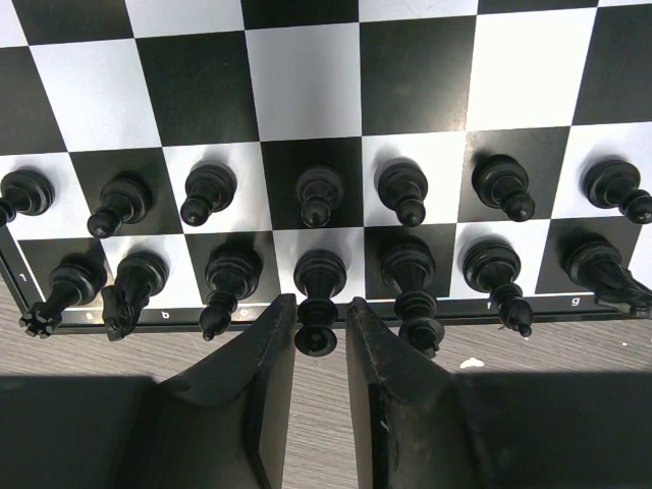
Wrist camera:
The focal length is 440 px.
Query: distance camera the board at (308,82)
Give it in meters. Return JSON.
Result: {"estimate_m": 0.128}
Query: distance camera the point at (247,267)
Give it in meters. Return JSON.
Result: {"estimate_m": 0.155}
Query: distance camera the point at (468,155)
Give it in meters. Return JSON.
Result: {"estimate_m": 0.137}
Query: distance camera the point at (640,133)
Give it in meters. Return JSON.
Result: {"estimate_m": 0.133}
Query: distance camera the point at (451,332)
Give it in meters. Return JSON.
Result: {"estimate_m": 0.196}
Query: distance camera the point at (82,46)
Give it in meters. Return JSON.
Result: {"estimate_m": 0.125}
